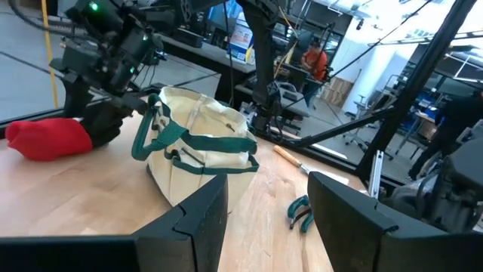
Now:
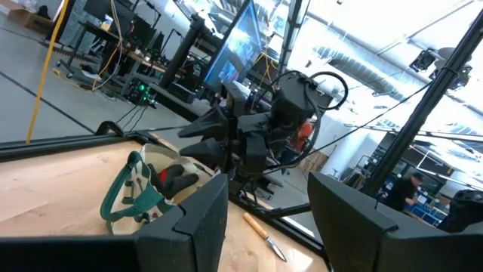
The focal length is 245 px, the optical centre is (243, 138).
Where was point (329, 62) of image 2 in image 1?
out of view
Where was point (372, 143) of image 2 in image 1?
[401, 59]
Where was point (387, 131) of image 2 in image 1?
[418, 43]
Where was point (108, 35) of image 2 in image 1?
out of view
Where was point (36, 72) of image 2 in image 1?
[45, 51]
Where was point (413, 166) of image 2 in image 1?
[449, 77]
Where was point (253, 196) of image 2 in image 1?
[280, 130]
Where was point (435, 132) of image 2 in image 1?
[478, 31]
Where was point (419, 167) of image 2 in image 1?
[457, 76]
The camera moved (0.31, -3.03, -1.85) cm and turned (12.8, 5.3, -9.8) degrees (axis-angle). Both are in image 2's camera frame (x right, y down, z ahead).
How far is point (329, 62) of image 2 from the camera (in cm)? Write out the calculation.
Match in image 1: out of view, so can't triangulate
Estimated depth ≈ 457.9 cm
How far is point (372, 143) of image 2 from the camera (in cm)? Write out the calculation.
Match in image 1: (401, 59)
Lens distortion: small
Without the rotation = (401, 59) rotated by (-12.8, -5.3, 9.8) degrees = (372, 142)
Shift in y = 142 - 143 = -1 px, too small to triangulate
Estimated depth ≈ 490.1 cm
